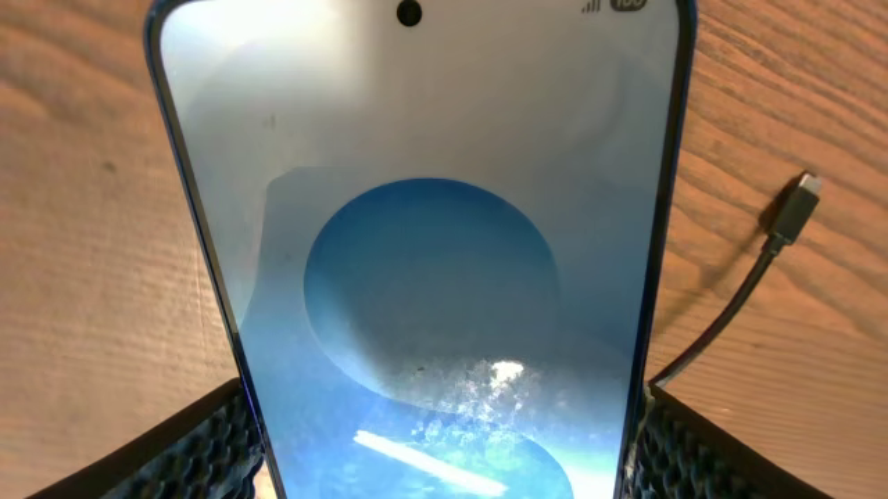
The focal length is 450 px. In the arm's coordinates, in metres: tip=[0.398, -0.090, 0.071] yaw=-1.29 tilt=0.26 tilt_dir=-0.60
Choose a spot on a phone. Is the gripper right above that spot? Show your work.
Phone: pixel (426, 140)
Going straight down, the gripper lands at: (443, 409)
Gap right in the picture ≈ -0.005 m
Gap up in the picture ≈ 0.056 m
Picture right, in the arm's axes = (cos(yaw), sin(yaw)) = (cos(-1.29), sin(-1.29)) = (0.277, -0.961)
Picture up, in the arm's axes = (-sin(yaw), cos(yaw)) = (0.961, 0.277)
Move = gap right × picture right + gap up × picture up = -0.005 × (0.277, -0.961) + 0.056 × (0.961, 0.277) = (0.052, 0.020) m
Goal = tip + move = (0.398, -0.090) + (0.052, 0.020) = (0.450, -0.070) m
Length of the move = √(0.052² + 0.020²) = 0.056 m
Lined up (within 0.02 m)? 0.056 ≥ 0.02, so no
